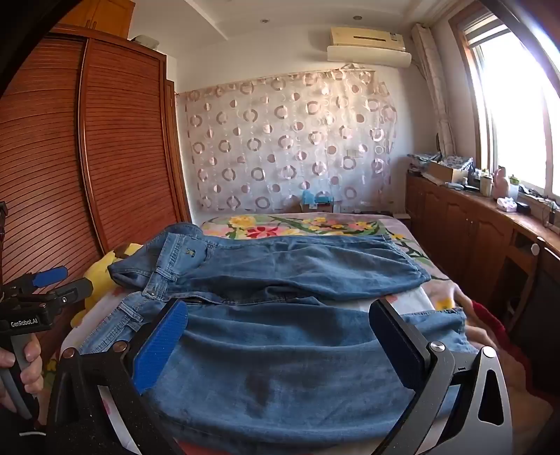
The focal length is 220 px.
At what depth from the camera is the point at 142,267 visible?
30.5 centimetres

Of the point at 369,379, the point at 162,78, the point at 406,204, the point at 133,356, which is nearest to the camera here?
the point at 133,356

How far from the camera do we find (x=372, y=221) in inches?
51.36

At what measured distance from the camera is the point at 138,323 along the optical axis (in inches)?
8.05

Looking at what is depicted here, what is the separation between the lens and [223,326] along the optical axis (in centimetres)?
19.9

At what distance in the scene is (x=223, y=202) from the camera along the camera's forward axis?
2.285 m

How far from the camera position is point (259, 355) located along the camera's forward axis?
0.165 meters

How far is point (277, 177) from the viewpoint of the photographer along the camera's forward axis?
2.098m

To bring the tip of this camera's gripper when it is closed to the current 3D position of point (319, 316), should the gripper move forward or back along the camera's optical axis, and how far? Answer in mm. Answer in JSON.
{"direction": "forward", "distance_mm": 79}

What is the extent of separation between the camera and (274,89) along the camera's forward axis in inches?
69.15

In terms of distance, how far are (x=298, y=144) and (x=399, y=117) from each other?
3.514ft

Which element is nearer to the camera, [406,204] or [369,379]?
[369,379]

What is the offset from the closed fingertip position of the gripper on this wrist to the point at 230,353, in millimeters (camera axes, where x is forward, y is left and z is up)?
(39, 43, -62)

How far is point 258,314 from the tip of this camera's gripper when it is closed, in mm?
103

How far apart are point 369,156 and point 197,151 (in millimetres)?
1754

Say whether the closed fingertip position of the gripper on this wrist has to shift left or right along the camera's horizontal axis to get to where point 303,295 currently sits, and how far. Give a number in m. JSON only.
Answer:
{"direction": "right", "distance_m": 0.028}

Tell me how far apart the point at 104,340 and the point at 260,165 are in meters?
2.092

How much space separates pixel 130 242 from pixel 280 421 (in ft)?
3.921

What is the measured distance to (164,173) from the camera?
1.264 metres

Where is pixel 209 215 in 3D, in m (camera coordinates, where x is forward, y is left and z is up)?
(2.369, 0.776, 0.276)

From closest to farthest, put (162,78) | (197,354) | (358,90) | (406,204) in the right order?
(197,354), (162,78), (358,90), (406,204)

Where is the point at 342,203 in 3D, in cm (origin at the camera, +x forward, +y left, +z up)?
(205.1, -61.8, 35.1)

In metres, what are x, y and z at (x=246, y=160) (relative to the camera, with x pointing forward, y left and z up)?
(2.078, 0.327, 0.792)

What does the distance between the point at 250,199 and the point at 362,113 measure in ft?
4.639

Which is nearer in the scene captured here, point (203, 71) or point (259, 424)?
point (259, 424)

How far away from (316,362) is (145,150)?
139.2cm

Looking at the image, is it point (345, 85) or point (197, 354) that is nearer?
point (197, 354)
